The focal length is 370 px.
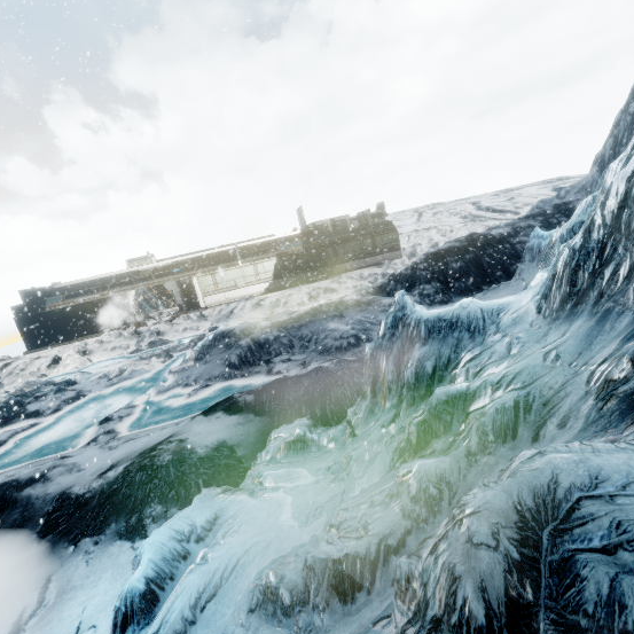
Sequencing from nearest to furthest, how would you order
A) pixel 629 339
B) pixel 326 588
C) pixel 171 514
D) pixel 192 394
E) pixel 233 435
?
pixel 629 339, pixel 326 588, pixel 171 514, pixel 233 435, pixel 192 394

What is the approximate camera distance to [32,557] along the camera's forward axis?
6.87 m

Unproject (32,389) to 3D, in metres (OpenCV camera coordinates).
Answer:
(-13.55, 3.48, 17.34)

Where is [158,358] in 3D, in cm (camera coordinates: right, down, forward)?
(-869, 232, 2007)

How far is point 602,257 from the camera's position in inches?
135

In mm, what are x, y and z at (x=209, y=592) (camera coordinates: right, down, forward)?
(-1366, 3493, 4468)

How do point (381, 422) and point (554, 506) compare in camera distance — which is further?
point (381, 422)

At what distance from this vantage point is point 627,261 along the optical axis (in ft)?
10.4

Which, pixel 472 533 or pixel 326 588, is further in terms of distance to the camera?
pixel 326 588

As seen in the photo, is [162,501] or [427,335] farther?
[162,501]

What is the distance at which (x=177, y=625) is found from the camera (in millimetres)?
4222

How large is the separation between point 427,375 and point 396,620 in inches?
117

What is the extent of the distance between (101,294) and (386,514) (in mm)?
32663

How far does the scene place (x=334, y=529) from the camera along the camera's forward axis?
4020mm

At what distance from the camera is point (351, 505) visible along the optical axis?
4.32 m

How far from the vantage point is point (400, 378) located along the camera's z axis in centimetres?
518

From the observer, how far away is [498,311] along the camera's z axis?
4647 mm

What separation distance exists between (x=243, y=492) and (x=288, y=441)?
1.25 metres

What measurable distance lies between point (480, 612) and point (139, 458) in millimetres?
8950

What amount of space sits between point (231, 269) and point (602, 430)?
30658mm

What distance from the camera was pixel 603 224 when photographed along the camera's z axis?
3.47m

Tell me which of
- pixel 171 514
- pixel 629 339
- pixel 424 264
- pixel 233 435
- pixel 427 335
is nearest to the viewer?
pixel 629 339

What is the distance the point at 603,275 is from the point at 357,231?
1229 inches
